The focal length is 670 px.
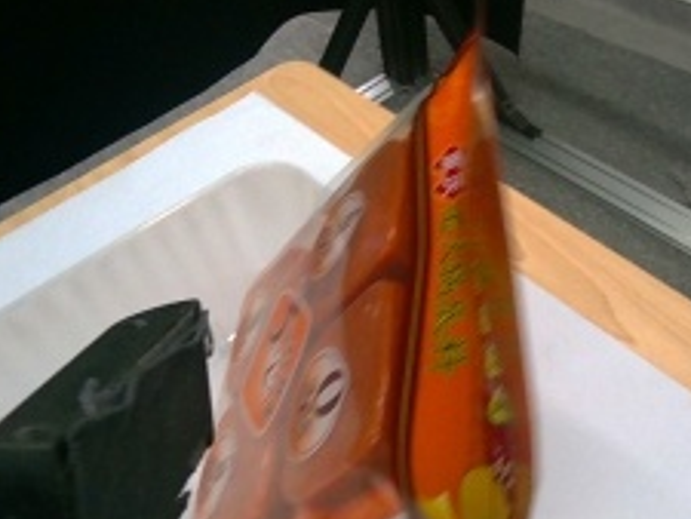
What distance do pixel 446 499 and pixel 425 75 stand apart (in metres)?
1.544

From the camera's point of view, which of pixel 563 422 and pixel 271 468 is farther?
pixel 563 422

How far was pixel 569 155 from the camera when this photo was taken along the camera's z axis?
4.404 feet

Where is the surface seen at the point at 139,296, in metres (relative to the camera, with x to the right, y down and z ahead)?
(-0.096, 0.018, 0.327)

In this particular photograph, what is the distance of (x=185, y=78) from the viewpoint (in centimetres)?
145.0

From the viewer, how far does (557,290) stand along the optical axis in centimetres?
38.4

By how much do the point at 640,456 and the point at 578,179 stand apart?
108.8 cm

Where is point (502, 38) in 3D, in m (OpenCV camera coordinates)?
(0.317, -0.442, 1.333)

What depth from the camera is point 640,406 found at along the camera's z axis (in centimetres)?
30.6

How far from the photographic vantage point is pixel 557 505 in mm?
284

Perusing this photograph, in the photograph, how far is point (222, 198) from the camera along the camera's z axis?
1.075 ft

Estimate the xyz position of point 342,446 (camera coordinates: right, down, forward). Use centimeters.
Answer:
(0.0, 5.1, 17.8)

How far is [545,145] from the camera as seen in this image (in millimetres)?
1372

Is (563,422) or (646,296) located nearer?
(563,422)

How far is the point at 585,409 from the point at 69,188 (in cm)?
38.5

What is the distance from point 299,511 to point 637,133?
1361mm

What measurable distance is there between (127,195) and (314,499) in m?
0.326

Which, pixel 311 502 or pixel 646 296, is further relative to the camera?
pixel 646 296

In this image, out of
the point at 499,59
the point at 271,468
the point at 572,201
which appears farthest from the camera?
the point at 499,59

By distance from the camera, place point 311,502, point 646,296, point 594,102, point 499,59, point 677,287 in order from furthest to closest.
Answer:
point 499,59 → point 594,102 → point 677,287 → point 646,296 → point 311,502

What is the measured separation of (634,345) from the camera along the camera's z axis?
35.2cm

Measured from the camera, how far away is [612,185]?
1.270m

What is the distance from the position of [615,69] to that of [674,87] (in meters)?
0.139
